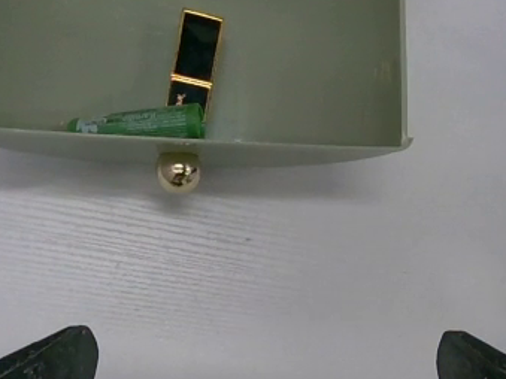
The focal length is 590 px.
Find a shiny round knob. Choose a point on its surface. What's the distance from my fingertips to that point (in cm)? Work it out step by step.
Where the fingertips would meet: pixel (266, 340), depth ≈ 14.9 cm
Shiny round knob: pixel (179, 167), depth ≈ 28.7 cm
Ahead = object depth − fingertip depth = 28.7 − 14.9 = 13.8 cm
Right of the fingertips ≈ -4.8 cm
Down from the fingertips ≈ -6.9 cm
Straight-line distance = √(ahead² + right² + down²) = √(13.8² + (-4.8)² + (-6.9)²) = 16.2 cm
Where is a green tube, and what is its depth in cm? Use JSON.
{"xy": [182, 121], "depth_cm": 28.6}
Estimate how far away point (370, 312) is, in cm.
35.8
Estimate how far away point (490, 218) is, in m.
0.383
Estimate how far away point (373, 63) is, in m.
0.305
